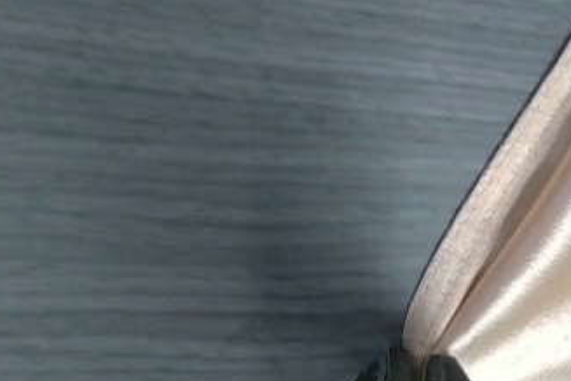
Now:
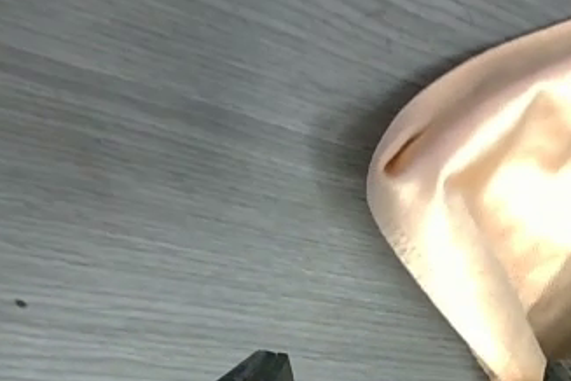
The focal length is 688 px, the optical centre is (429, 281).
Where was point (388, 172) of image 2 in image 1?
moved
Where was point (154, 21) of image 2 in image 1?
out of view
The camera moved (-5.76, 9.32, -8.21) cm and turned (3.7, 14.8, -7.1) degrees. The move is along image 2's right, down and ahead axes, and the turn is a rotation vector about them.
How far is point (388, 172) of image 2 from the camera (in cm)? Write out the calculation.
Same point in image 1: it moved, so can't triangulate
Depth by eye ~ 21.9 cm
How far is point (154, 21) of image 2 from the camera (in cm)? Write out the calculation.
Same point in image 1: out of view, so can't triangulate
Depth by eye ~ 17.7 cm
